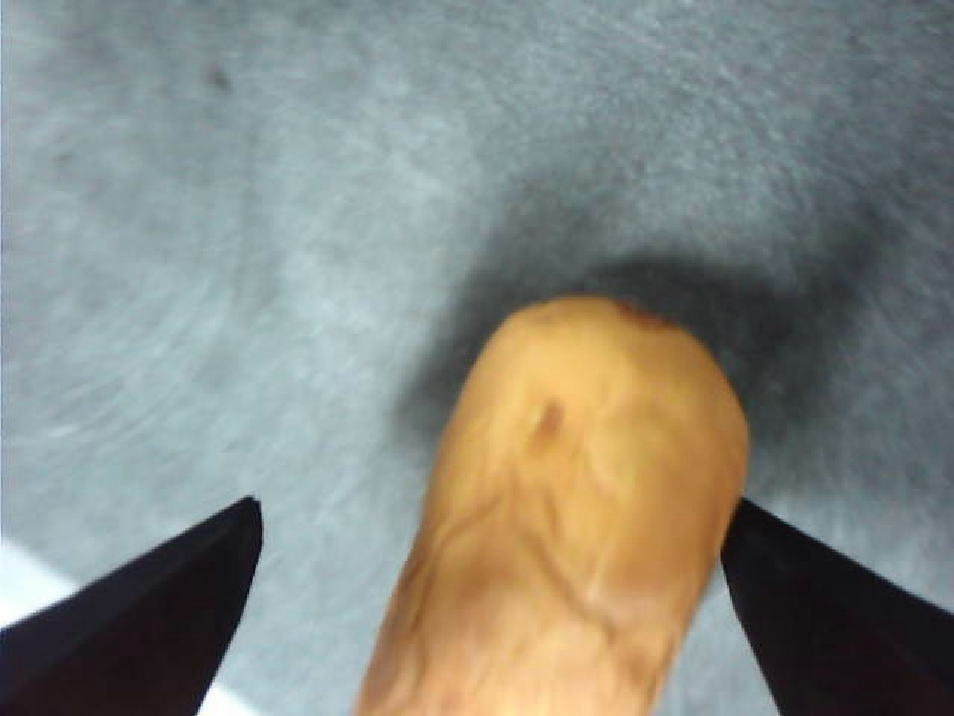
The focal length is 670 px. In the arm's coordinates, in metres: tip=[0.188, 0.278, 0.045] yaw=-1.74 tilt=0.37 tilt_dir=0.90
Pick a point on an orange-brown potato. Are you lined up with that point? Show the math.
Orange-brown potato: at (588, 478)
Going straight down, the gripper lands at: (494, 517)
Offset right in the picture ≈ 0.020 m
Offset up in the picture ≈ 0.018 m
Picture right, in the arm's axes = (cos(yaw), sin(yaw)) = (cos(-1.74), sin(-1.74)) = (-0.168, -0.986)
Picture up, in the arm's axes = (-sin(yaw), cos(yaw)) = (0.986, -0.168)
Move = offset right * picture right + offset up * picture up = 0.020 * (-0.168, -0.986) + 0.018 * (0.986, -0.168) = (0.014, -0.023) m
Target = tip + move = (0.188, 0.278) + (0.014, -0.023) = (0.202, 0.255) m
Distance to move = sqrt(0.014^2 + (-0.023)^2) = 0.027 m
Lined up (within 0.02 m)? 0.027 >= 0.02, so no
